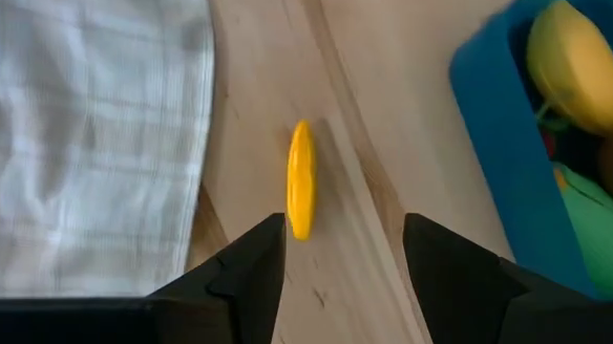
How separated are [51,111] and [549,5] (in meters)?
0.27

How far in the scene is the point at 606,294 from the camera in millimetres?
177

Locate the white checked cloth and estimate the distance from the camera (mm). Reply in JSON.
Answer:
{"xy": [88, 128], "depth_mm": 188}

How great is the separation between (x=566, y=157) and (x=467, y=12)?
10.2 centimetres

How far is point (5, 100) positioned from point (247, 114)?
12.1 centimetres

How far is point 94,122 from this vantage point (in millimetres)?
188

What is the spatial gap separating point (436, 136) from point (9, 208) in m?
0.24

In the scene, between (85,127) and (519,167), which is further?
(85,127)

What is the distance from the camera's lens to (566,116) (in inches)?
7.17

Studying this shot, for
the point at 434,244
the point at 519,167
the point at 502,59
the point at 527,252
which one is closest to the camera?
the point at 434,244

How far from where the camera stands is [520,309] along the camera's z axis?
5.4 cm

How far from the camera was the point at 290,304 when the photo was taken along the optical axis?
207 mm

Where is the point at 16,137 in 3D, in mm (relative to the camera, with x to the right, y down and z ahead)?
(-151, -18, 182)

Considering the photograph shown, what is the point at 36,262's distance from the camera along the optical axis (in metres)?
0.19

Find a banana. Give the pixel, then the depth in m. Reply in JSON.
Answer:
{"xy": [586, 68], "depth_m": 0.166}

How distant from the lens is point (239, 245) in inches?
3.18

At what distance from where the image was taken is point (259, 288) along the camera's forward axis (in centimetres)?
7.4

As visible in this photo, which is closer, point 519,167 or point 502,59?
point 502,59

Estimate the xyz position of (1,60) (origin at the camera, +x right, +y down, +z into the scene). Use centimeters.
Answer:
(-15.2, -5.6, 17.5)
